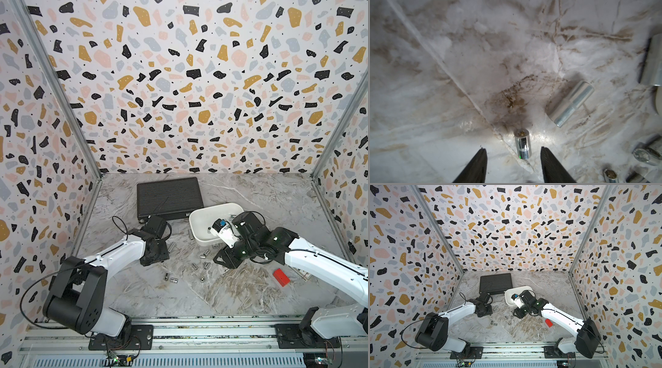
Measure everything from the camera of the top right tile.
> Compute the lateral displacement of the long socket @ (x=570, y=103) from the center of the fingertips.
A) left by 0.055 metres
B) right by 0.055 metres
B)
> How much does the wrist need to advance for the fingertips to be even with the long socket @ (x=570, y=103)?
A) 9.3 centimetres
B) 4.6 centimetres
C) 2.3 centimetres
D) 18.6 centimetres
C)
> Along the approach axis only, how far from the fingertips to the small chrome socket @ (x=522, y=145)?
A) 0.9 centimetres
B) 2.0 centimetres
A)
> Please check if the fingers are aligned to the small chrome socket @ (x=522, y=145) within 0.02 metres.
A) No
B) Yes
B)
